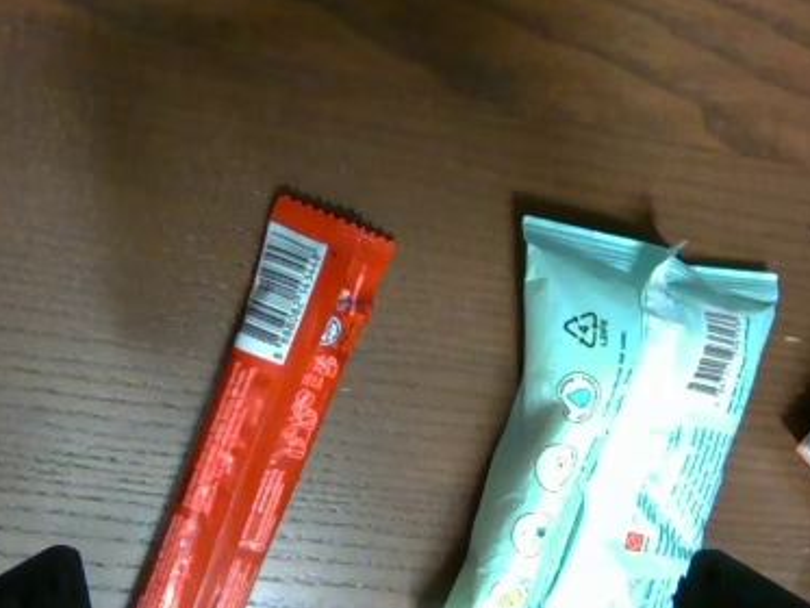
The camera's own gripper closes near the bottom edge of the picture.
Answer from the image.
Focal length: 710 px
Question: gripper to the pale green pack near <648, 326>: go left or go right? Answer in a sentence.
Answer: With the gripper as reference, the pale green pack near <648, 326> sits to the right.

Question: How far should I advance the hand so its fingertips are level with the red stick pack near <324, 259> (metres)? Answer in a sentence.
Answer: Counting only the direction the gripper points, the red stick pack near <324, 259> is ahead of the jaw tips by 0.101 meters.

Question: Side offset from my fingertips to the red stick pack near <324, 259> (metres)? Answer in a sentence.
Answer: Measured left/right from the fingertips, the red stick pack near <324, 259> sits 0.013 meters to the left.

